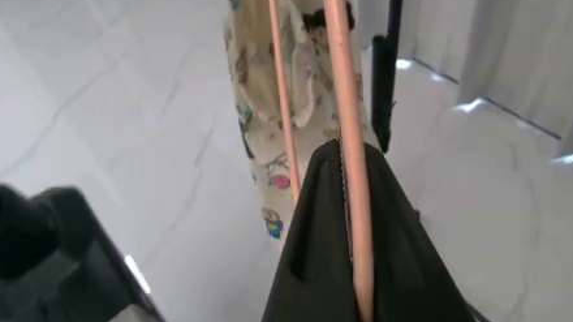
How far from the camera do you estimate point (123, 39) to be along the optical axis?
210.9cm

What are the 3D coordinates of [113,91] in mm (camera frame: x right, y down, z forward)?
(-746, -299, 1856)

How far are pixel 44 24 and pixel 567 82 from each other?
2.420 metres

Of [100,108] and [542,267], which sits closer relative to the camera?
[542,267]

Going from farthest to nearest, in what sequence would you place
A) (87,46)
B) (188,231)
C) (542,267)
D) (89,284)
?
(87,46) → (188,231) → (542,267) → (89,284)

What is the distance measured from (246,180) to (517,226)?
2.888ft

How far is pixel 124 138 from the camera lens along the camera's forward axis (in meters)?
1.668

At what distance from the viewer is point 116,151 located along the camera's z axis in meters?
1.630

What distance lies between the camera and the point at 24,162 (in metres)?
1.638

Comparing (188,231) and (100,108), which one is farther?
(100,108)

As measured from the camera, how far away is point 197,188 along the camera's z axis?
4.868ft

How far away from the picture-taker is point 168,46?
2034 mm

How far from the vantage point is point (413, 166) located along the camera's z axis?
4.709 feet

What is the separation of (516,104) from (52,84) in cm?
193.1

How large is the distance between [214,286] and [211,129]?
645mm

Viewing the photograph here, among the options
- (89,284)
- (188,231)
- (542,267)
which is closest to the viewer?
(89,284)

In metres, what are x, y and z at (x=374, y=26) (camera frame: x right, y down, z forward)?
(0.369, -0.568, 1.772)

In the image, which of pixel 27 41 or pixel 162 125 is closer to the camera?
pixel 162 125

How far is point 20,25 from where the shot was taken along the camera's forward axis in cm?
230.5

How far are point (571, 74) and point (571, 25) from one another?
154 millimetres

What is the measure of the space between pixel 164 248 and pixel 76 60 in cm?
118.8

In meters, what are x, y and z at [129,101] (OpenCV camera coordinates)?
(-0.662, -0.253, 1.808)

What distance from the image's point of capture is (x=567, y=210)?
1.239 meters
